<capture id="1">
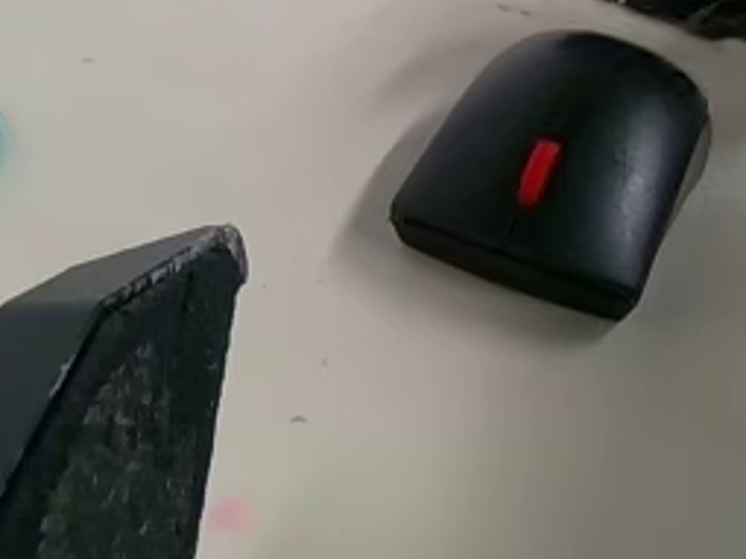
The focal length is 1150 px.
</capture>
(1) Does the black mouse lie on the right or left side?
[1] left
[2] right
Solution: [2]
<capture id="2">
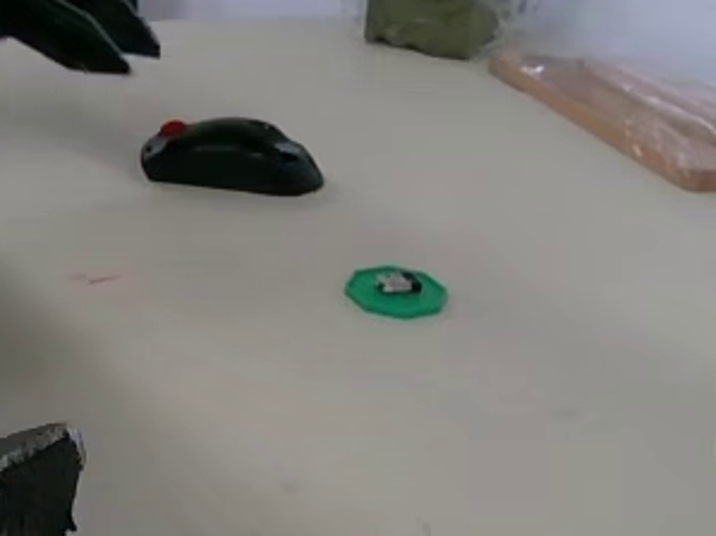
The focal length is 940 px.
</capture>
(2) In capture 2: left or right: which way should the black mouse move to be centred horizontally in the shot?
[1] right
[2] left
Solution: [1]
